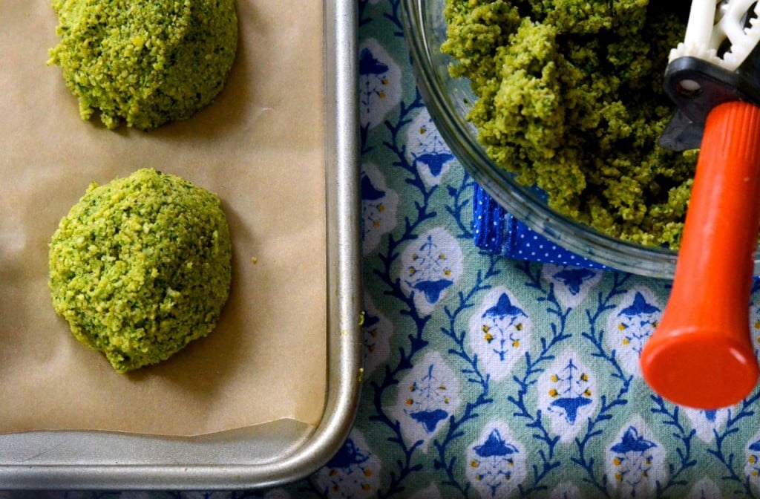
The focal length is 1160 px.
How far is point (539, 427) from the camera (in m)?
0.333
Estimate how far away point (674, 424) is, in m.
0.334
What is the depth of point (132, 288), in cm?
31.4
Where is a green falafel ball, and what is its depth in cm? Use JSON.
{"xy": [140, 268], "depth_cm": 31.3}
